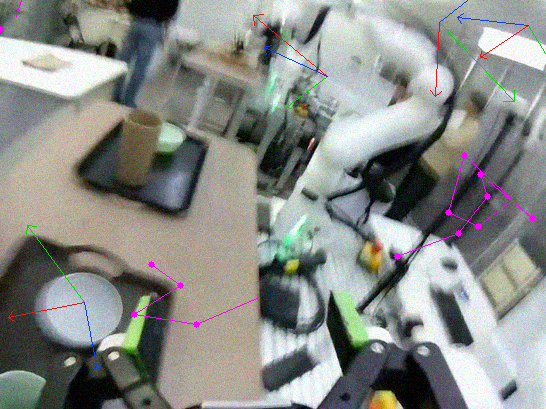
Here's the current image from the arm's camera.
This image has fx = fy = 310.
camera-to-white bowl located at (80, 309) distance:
0.37m.
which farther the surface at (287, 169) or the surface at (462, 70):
The surface at (462, 70).
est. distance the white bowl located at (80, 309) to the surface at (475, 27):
4.47m.
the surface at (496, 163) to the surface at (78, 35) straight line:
5.50m.
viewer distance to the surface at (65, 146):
0.68m.
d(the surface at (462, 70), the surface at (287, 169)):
3.39m.
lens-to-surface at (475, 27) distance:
2.74m.
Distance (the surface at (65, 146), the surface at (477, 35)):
4.53m.
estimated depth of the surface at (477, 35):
2.92m.
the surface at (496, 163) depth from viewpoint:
2.94m.
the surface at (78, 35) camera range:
3.07m.
